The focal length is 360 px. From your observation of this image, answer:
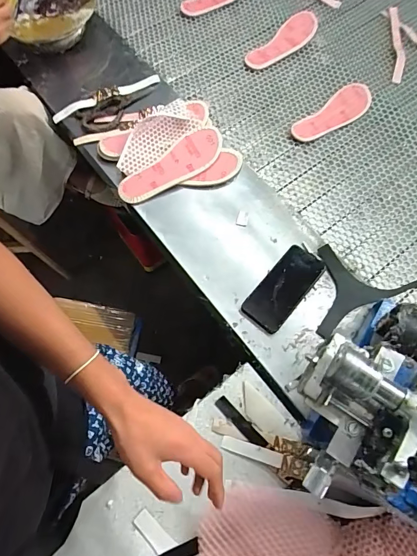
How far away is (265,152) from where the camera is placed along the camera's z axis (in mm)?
801

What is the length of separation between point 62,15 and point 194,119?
38.3 cm

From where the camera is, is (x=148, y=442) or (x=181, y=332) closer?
(x=148, y=442)

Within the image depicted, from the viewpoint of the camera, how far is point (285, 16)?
939 mm

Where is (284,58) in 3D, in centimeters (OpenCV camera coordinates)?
(18.8, -54.4, 89.6)

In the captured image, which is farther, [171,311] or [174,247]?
[171,311]

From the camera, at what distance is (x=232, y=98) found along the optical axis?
0.848 meters

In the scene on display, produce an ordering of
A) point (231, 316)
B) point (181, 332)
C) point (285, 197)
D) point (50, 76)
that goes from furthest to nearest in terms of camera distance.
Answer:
point (181, 332)
point (50, 76)
point (285, 197)
point (231, 316)

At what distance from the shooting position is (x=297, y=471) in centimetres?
55.0

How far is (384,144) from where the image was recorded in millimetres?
815

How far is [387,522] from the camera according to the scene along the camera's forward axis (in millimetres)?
523

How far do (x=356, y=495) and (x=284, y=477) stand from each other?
107 mm

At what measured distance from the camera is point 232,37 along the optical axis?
35.94 inches

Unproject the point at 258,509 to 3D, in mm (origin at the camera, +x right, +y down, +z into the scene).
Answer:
(74, 339, 530)

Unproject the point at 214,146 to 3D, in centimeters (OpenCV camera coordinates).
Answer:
(1.2, -27.5, 75.2)

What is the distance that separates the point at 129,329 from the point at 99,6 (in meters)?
0.846

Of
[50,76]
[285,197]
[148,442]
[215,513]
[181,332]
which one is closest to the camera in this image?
[148,442]

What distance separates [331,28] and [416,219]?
55.3 cm

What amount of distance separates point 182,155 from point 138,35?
434mm

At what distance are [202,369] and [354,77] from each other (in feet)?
3.272

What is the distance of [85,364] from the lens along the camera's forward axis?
0.358m

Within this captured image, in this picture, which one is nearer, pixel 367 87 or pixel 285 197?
pixel 285 197

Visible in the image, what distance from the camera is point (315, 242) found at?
0.697 metres
